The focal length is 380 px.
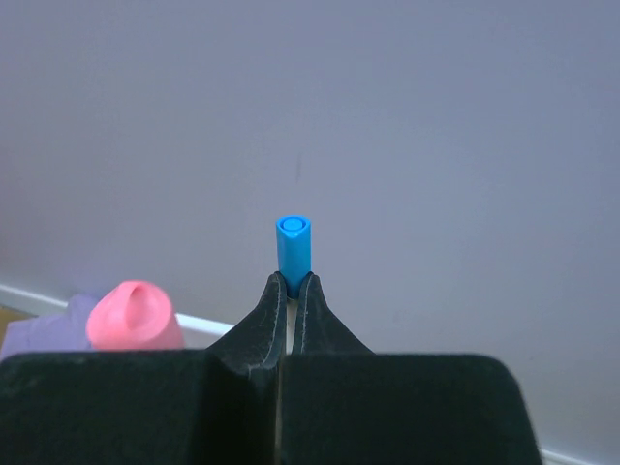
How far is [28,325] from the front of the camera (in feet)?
1.757

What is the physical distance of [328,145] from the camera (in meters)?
0.272

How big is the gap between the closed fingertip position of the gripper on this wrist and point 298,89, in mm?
154

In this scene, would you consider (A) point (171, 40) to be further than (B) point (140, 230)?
No

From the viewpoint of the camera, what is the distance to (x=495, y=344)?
366 mm

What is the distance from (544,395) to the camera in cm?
39.9

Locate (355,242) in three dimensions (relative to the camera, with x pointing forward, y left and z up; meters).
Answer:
(0.328, -0.036, -0.007)

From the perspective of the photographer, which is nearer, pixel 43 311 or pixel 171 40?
pixel 171 40

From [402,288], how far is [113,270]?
0.355 m

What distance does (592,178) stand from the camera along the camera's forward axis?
23.6 centimetres

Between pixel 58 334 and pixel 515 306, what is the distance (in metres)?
0.560

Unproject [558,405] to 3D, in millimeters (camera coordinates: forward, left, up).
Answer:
(405, -265, -184)

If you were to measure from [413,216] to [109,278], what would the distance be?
40.0cm

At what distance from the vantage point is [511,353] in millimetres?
368

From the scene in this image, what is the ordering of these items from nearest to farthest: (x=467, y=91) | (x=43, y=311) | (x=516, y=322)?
1. (x=467, y=91)
2. (x=516, y=322)
3. (x=43, y=311)

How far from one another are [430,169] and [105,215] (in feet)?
1.097

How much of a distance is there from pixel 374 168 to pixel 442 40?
92mm

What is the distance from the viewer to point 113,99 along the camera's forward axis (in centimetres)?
29.7

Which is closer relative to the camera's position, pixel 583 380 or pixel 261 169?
pixel 261 169

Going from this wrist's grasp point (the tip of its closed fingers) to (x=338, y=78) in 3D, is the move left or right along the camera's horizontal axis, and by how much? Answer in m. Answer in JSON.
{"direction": "right", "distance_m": 0.022}

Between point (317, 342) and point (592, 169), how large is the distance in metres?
0.236

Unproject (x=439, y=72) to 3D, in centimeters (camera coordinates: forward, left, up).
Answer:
(22.1, -7.4, 9.5)

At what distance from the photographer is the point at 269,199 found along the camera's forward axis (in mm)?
321

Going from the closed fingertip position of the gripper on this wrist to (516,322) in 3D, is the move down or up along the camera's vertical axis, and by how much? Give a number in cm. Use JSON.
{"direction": "down", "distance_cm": 5.9}

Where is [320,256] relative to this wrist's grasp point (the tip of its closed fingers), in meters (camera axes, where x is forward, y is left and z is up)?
(0.202, -0.013, 0.000)

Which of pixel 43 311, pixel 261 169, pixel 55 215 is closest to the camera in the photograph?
pixel 261 169

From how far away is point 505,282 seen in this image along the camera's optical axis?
31.1cm
